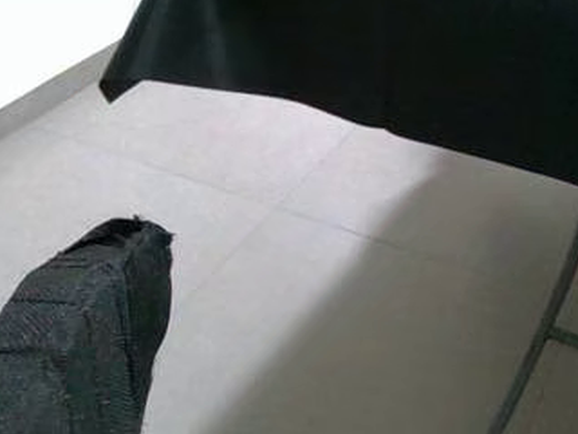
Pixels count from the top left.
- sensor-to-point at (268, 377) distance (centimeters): 99.7
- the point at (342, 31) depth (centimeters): 39.4
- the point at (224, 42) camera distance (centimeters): 43.3
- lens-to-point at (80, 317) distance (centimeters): 7.8
